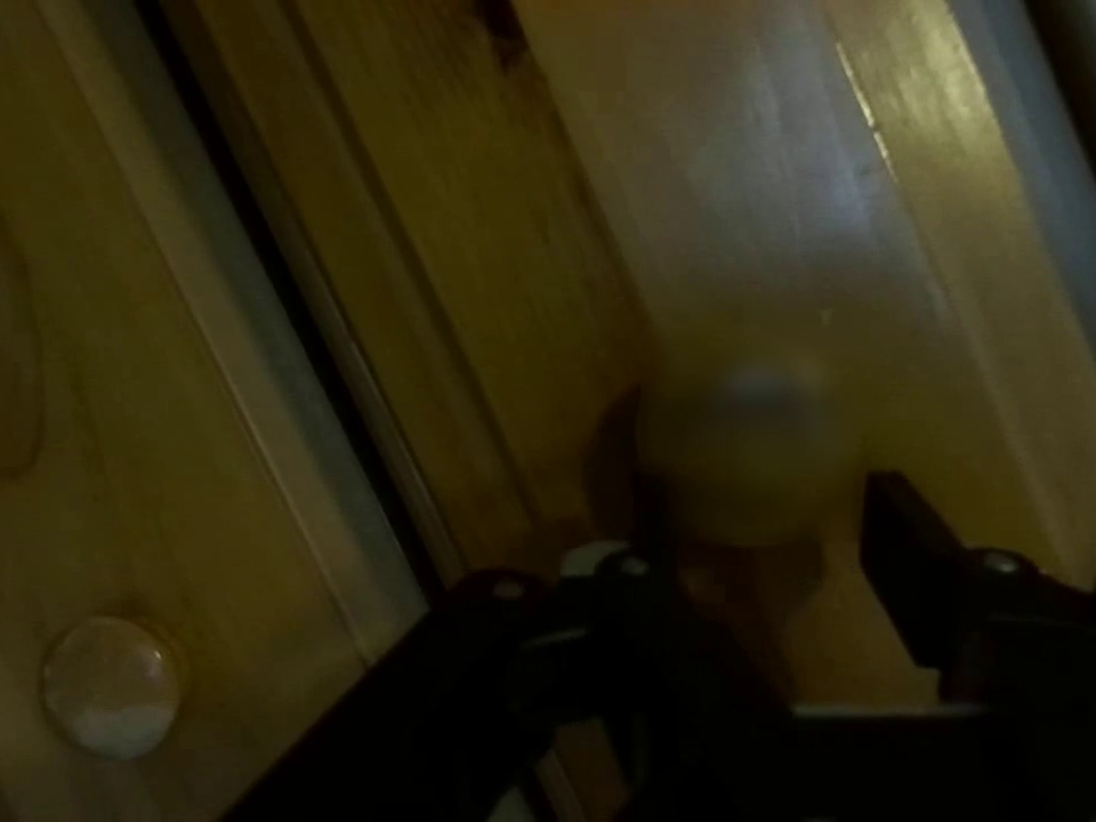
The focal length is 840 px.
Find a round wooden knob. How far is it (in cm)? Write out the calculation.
Pixel: (110, 677)
Opposite edges: (48, 653), (172, 720)
Size in pixels = √((172 - 48)² + (720 - 653)²) = 141 px
True size ≈ 4.2 cm
Depth = focal length · true size / size in pixels = 840 · 4.2 / 141 = 25.0 cm
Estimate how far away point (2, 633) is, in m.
0.270
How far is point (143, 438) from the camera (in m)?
0.256
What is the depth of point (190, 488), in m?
0.256
